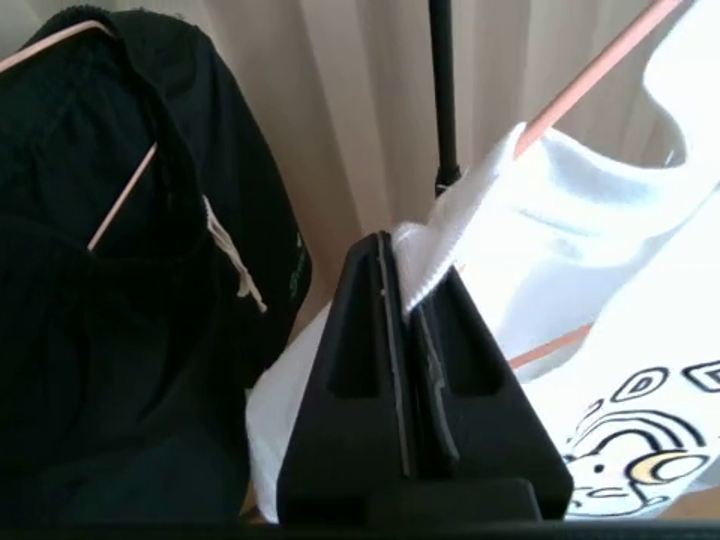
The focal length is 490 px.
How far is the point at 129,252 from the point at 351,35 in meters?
0.408

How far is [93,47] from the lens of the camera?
36.3 centimetres

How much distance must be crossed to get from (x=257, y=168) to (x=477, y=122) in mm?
457

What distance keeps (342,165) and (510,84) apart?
0.309 meters

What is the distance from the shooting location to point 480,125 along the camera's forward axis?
0.852m

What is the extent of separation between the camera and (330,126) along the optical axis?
72.1 centimetres

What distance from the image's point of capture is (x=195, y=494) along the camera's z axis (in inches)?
19.85

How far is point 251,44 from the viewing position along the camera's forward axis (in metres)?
0.586

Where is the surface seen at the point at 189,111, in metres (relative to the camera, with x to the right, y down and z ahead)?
(-0.150, -0.139, 0.426)

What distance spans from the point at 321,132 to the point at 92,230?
0.413 meters

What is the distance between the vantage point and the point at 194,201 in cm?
39.7

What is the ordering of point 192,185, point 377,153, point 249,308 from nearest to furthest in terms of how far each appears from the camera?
point 192,185 < point 249,308 < point 377,153

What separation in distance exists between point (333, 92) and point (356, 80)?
3.5cm

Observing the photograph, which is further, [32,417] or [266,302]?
[266,302]

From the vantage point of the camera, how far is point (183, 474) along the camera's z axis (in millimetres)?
486

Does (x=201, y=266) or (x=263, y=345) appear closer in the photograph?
(x=201, y=266)

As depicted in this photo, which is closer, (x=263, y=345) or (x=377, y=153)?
(x=263, y=345)

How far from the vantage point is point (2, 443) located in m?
0.294

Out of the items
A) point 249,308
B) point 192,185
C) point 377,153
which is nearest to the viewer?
point 192,185

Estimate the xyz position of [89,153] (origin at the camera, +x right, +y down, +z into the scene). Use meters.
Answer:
(-0.214, -0.092, 0.380)

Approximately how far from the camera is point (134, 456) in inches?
17.32

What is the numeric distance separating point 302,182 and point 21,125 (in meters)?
0.477

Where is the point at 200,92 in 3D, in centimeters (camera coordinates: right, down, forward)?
(-14.5, -16.1, 43.7)
